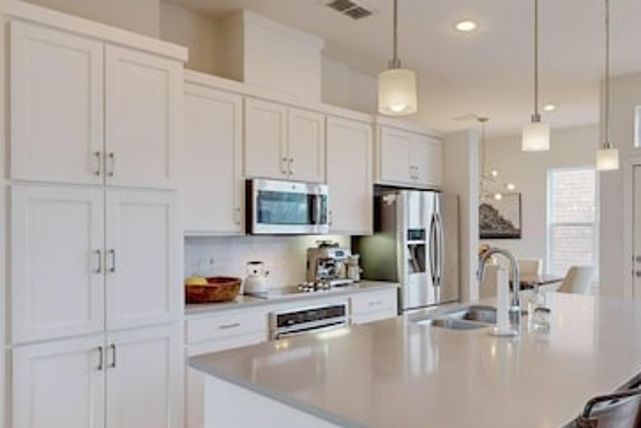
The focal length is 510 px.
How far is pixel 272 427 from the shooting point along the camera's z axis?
1.58m

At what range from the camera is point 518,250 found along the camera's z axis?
8037mm

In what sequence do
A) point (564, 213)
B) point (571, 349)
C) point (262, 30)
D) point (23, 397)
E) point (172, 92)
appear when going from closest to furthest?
point (571, 349)
point (23, 397)
point (172, 92)
point (262, 30)
point (564, 213)

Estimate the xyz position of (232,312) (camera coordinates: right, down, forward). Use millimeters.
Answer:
(-535, 621, 3264)

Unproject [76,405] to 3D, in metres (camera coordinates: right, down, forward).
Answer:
(-1.17, 0.94, 2.62)

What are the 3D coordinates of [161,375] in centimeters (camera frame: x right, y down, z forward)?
(-86, 90, 291)

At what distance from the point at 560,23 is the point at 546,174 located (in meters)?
4.45

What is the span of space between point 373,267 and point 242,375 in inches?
117

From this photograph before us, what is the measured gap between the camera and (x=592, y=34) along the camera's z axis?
3891mm

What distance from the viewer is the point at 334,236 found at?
4.58m

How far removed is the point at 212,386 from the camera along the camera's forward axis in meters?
1.83

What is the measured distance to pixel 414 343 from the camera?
202 centimetres

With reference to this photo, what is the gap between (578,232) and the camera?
24.4 ft

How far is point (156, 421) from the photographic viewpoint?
9.45 ft

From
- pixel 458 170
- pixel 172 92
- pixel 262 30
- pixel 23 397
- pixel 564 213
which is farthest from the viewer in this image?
pixel 564 213

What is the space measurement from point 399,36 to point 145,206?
2.47 metres

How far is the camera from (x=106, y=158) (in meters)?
2.76

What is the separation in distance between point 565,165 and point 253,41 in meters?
5.61

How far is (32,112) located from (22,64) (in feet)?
0.70

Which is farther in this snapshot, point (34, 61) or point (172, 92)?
point (172, 92)

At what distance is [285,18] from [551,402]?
3363mm

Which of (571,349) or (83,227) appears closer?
(571,349)

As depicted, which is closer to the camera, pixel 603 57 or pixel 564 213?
pixel 603 57
